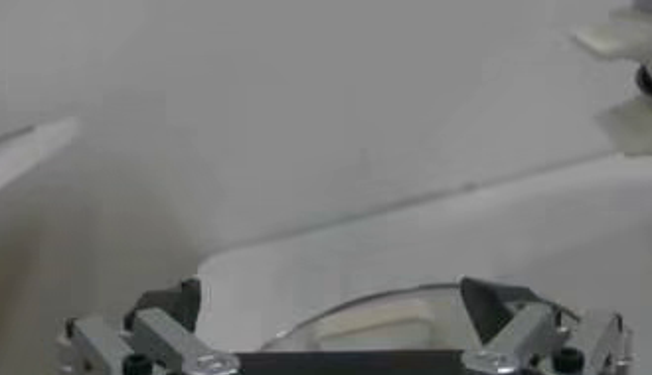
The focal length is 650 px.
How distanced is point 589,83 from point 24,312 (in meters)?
0.739

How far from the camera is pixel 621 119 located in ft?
1.375

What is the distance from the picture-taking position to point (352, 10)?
0.690m

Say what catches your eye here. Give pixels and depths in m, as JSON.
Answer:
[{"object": "cover", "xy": [352, 328], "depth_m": 0.424}]

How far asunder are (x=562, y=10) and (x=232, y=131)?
38.0cm

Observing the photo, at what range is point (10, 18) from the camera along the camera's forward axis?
719 mm

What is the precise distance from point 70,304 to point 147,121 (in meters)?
0.269

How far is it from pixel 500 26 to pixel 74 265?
58.2cm

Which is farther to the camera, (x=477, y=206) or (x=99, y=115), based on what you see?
(x=99, y=115)

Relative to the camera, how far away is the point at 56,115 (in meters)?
0.750

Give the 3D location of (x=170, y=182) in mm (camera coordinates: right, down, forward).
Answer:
(-185, -7, 766)

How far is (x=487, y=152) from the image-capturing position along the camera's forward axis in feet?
2.394

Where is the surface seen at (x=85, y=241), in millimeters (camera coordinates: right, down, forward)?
(-298, 67, 798)

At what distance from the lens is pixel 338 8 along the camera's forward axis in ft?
2.264

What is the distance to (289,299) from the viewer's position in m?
0.614

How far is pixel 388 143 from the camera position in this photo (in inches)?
28.87
